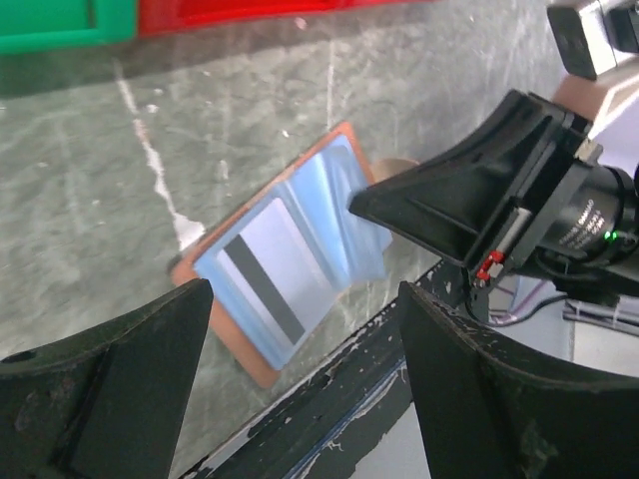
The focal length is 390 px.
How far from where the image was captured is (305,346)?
0.910ft

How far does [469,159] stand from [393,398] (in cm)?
23.2

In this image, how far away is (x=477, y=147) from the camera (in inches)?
8.94

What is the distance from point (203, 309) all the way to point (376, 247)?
198 millimetres

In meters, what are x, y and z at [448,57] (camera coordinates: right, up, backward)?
(0.119, 0.169, -0.355)

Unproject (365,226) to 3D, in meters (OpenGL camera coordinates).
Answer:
(0.035, 0.012, -0.293)

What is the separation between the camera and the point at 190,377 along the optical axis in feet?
0.42

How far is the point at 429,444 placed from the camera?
10.9cm

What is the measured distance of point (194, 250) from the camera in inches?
8.32

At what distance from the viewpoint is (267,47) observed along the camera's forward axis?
8.88 inches

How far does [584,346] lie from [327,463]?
0.83 m

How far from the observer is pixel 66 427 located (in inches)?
2.72

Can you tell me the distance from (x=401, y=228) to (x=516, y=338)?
1.413 feet

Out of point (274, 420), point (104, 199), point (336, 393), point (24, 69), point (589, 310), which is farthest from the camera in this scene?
point (589, 310)

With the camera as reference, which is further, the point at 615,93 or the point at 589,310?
the point at 589,310

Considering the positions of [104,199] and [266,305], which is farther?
[266,305]

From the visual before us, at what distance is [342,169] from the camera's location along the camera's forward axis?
275mm

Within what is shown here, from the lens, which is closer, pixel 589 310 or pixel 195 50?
pixel 195 50

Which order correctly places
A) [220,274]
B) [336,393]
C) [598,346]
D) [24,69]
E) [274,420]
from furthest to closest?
[598,346], [336,393], [274,420], [220,274], [24,69]

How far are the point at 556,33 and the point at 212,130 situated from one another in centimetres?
19.7

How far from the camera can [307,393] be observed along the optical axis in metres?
0.28

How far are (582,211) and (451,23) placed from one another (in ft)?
0.76

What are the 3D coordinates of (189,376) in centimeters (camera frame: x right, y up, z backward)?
(-4.2, -4.4, -12.7)
